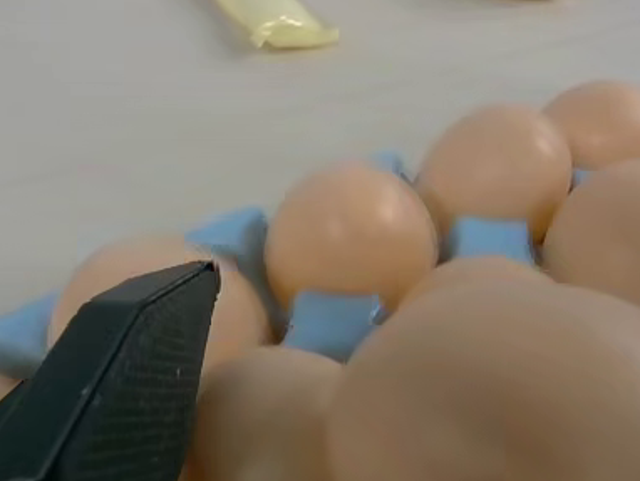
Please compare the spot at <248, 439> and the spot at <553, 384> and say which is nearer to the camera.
the spot at <553, 384>
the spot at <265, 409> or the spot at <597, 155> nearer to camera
the spot at <265, 409>
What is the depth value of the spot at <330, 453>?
80 mm
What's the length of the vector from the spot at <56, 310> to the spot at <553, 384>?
94 mm
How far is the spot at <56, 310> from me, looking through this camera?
125 mm
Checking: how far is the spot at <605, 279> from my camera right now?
140 mm
